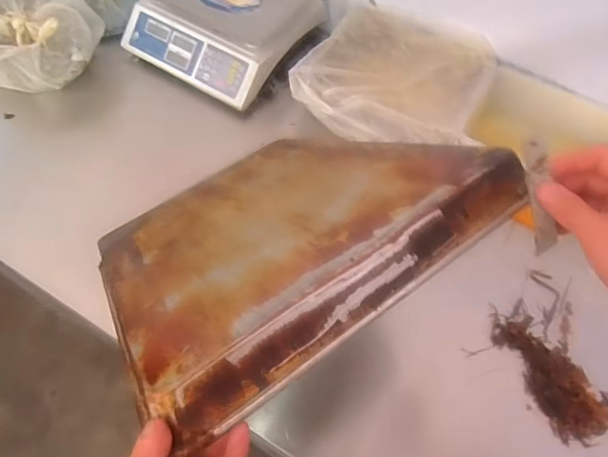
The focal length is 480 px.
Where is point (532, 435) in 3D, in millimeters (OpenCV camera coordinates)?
(411, 372, 849)

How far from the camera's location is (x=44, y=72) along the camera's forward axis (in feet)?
3.276

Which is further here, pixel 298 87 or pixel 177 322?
pixel 298 87

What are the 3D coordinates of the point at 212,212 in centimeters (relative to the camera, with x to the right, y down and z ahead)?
(-12.2, -2.2, 65.4)

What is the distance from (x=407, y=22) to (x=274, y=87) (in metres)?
0.324

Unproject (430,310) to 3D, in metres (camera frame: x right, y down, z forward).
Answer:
(0.267, 0.173, 1.006)

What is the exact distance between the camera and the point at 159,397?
12.82 inches

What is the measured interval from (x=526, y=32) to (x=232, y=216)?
74.2 centimetres

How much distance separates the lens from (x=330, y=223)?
1.465ft

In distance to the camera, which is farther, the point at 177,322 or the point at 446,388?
the point at 446,388

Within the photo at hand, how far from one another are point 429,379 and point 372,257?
0.750 metres

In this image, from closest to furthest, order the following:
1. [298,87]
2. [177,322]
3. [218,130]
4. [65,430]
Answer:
[177,322] → [298,87] → [218,130] → [65,430]

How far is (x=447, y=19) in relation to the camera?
996mm

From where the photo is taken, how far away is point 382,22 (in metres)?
1.013

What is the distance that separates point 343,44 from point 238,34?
0.727 ft

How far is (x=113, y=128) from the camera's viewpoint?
112.7cm

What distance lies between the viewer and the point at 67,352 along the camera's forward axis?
1659 mm

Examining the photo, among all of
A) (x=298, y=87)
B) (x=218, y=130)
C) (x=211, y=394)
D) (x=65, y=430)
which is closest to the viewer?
(x=211, y=394)

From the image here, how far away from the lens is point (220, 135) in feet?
3.486

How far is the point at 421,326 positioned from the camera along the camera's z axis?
102.8cm

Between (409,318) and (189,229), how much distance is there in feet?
1.958

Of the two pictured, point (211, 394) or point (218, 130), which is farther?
point (218, 130)

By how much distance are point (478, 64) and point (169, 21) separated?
2.204ft
